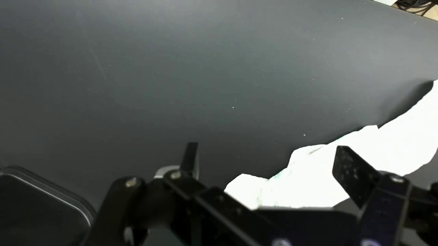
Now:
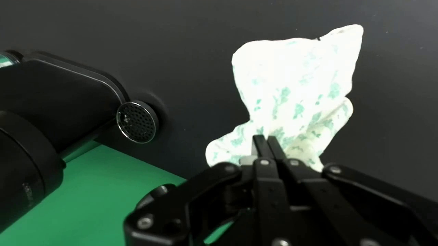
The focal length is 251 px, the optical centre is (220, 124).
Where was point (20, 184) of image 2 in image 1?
out of view
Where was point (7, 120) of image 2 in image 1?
out of view
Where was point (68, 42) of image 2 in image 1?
[52, 164]
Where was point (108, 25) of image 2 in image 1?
[97, 158]
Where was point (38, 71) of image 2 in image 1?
[11, 193]
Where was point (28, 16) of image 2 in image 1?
[18, 135]
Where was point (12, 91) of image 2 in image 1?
out of view
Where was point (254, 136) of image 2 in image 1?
moved
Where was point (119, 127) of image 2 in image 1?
out of view
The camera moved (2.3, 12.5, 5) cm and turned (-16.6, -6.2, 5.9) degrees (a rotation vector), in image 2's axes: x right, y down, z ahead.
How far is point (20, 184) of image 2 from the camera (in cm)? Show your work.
In image 1: out of view, so can't triangulate
Depth ≈ 30.8 cm
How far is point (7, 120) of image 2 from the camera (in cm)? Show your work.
In image 1: out of view, so can't triangulate
Depth ≈ 32.6 cm
